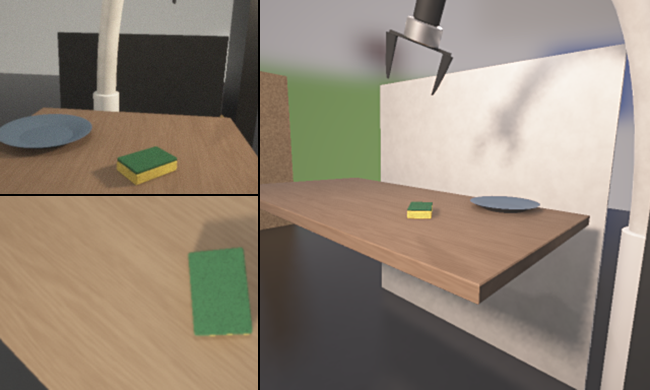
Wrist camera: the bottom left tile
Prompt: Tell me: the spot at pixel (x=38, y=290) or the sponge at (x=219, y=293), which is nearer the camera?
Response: It's the sponge at (x=219, y=293).

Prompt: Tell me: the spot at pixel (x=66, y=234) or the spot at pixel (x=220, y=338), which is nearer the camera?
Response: It's the spot at pixel (x=220, y=338).

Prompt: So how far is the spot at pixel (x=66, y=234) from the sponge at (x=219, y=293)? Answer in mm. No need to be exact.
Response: Straight line: 216 mm.

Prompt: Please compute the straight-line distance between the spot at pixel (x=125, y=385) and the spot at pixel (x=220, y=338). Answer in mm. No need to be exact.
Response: Looks like 123 mm.

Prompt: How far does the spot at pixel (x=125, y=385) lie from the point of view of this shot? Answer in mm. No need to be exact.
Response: It's about 434 mm away.

